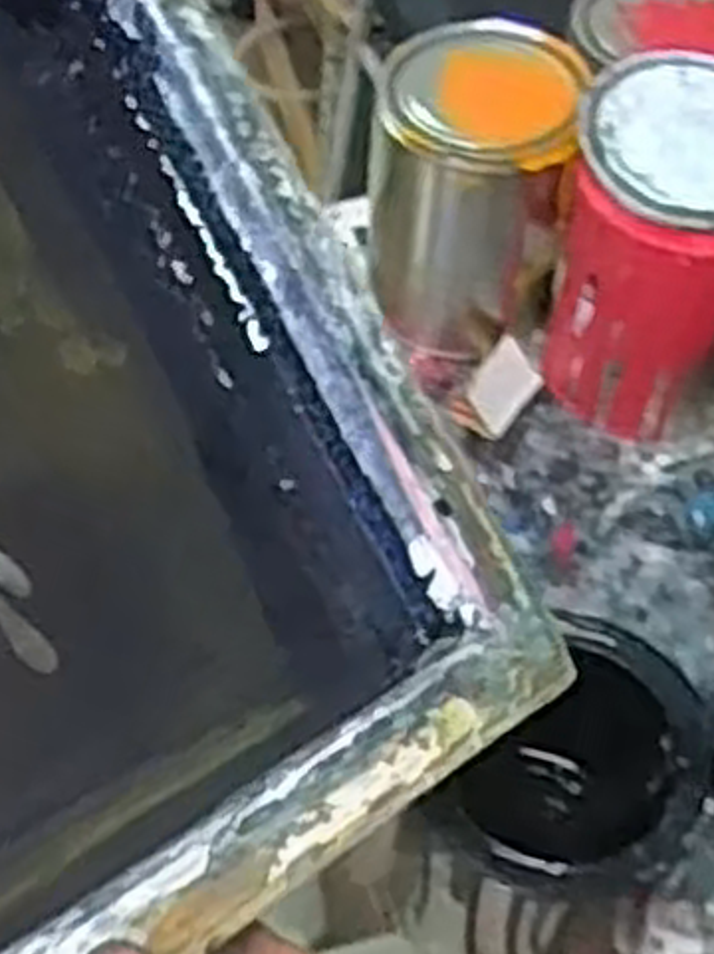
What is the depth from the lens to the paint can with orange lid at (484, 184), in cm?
79.1
